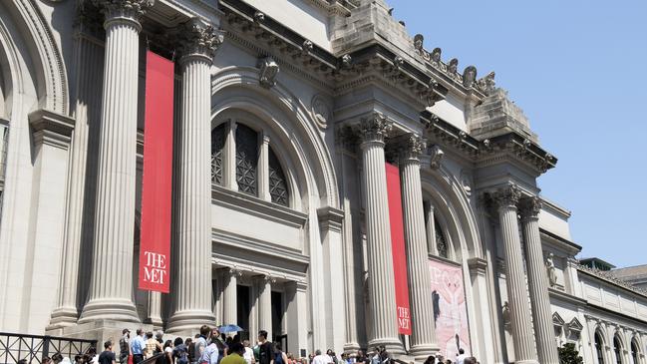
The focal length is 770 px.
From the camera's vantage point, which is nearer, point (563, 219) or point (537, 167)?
point (537, 167)

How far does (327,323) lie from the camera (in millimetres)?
26594

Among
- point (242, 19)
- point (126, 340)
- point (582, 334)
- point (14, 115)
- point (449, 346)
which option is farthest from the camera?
point (582, 334)

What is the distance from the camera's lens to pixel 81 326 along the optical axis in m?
17.0

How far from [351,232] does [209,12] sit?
9.90m

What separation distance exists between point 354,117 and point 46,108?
1264 cm

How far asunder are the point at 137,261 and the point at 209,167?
3.34m

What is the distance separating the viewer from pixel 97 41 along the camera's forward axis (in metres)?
20.9

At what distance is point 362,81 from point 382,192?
14.6ft

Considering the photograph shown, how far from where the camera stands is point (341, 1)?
3156 cm

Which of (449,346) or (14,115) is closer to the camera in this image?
(14,115)

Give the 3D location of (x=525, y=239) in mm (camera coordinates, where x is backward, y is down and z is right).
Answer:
(-39812, 2998, 10492)

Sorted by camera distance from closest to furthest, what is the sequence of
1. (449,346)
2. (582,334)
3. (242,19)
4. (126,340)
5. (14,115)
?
(126,340) < (14,115) < (242,19) < (449,346) < (582,334)

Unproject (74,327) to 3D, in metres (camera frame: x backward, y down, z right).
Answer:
(-17.25, 3.27, -5.60)

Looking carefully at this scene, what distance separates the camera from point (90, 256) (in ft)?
63.0

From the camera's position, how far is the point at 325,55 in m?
28.7

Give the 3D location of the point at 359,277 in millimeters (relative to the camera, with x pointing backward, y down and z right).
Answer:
(-28109, 3503, 1314)

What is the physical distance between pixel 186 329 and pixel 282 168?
385 inches

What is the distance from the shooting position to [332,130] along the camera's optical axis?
29469 millimetres

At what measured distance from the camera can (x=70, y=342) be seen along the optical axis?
16.6 meters

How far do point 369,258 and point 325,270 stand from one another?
1.62 meters

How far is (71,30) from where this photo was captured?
67.7 feet

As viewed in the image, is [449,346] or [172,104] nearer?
[172,104]
